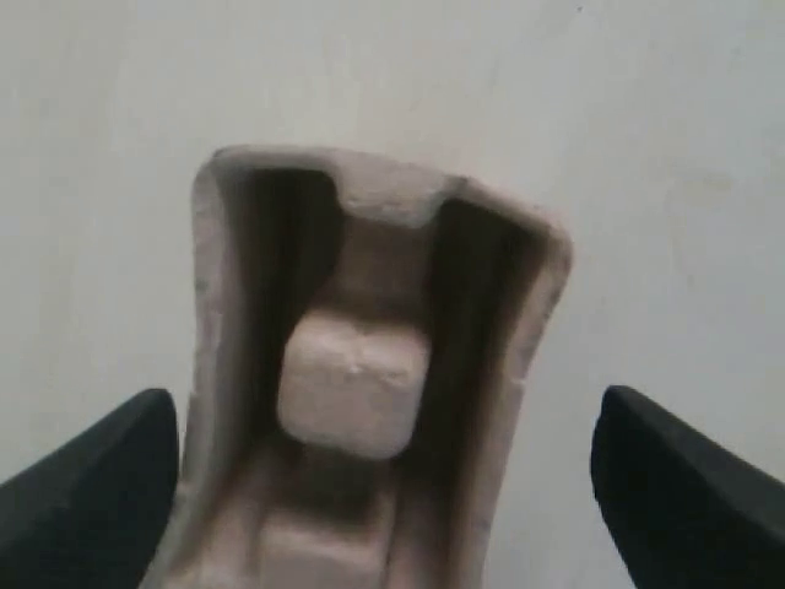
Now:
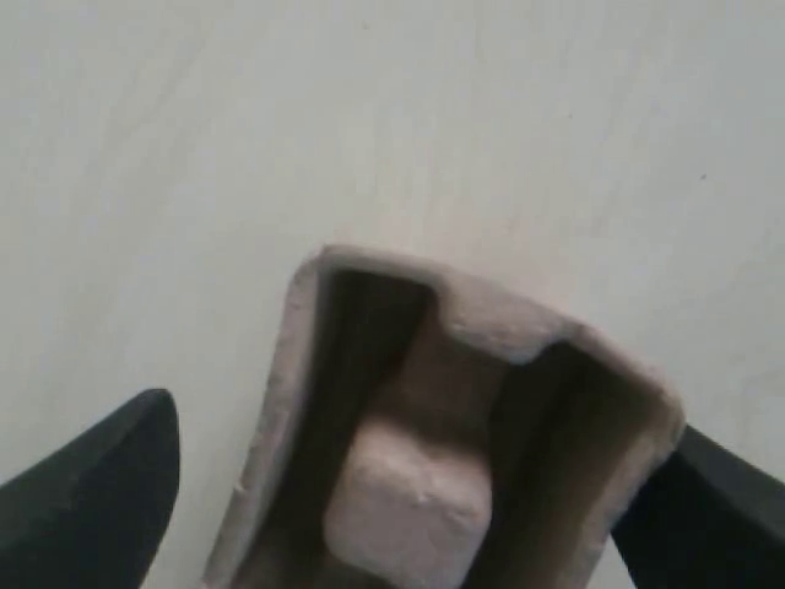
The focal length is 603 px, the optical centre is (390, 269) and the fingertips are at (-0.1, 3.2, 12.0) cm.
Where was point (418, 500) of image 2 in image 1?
[351, 371]
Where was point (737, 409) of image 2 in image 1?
[668, 227]
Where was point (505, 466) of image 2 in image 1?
[462, 336]
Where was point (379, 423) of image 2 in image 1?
[316, 312]
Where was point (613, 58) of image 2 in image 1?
out of view
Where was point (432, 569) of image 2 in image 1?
[377, 431]
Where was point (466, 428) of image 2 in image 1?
[401, 302]
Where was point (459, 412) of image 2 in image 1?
[393, 289]
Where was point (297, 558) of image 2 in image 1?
[289, 462]
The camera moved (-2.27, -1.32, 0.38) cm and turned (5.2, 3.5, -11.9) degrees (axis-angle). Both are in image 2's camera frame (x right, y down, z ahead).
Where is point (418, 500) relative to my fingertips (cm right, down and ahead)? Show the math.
In image 1: (351, 371)
Lens distortion: small
Corrected for the turn = (351, 371) rotated by (-5.2, -3.5, 11.9) degrees = (286, 414)
Shift in x = 286 - 418 = -132 px
Pixels from centre = 286 - 390 = -104 px
Depth = (focal length * move right - pixels from centre * move ahead) / shift = (603 * (-2.27) - (-104) * 0.38) / (-132) = (-1368.81 - (-39.52)) / (-132) = -1329.29 / (-132) = 10.1 cm
Right of the camera = (x - centre x) * depth / focal length = (418 - 390) * 10.1 / 603 = 0.5 cm
Down from the camera = (y - centre y) * depth / focal length = (500 - 269) * 10.1 / 603 = 3.9 cm
Offset = (right, down, depth) - fingertips = (0.5, 3.9, 10.1) - (-0.1, 3.2, 12.0) = (0.6, 0.7, -1.9) cm
Would the fingertips close on that exact spot? yes
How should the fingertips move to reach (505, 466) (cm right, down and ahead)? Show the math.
In image 1: (462, 336)
Lens distortion: small
Corrected for the turn = (462, 336) rotated by (-5.2, -3.5, 11.9) degrees = (405, 401)
Shift in x = 405 - 505 = -100 px
Pixels from centre = 405 - 390 = 15 px
Depth = (focal length * move right - pixels from centre * move ahead) / shift = (603 * (-2.27) - 15 * 0.38) / (-100) = (-1368.81 - 5.7) / (-100) = -1374.51 / (-100) = 13.7 cm
Right of the camera = (x - centre x) * depth / focal length = (505 - 390) * 13.7 / 603 = 2.6 cm
Down from the camera = (y - centre y) * depth / focal length = (466 - 269) * 13.7 / 603 = 4.5 cm
Offset = (right, down, depth) - fingertips = (2.6, 4.5, 13.7) - (-0.1, 3.2, 12.0) = (2.7, 1.3, 1.7) cm
Would the fingertips close on that exact spot? maybe
